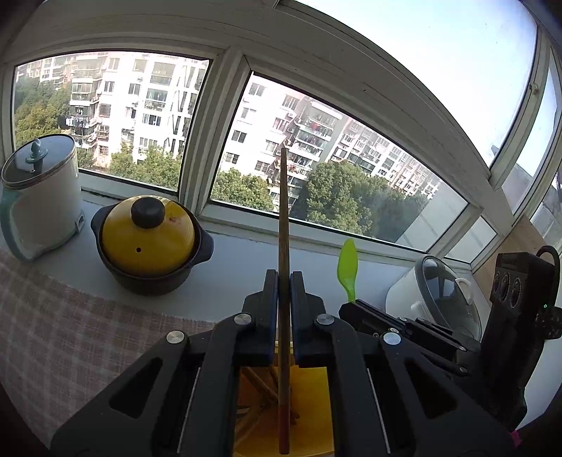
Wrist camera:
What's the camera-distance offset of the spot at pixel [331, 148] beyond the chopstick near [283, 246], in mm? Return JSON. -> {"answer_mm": 284}
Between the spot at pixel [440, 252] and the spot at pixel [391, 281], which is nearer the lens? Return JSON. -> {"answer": "spot at pixel [391, 281]"}
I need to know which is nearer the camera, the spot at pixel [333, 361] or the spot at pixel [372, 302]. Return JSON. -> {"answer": "spot at pixel [333, 361]"}
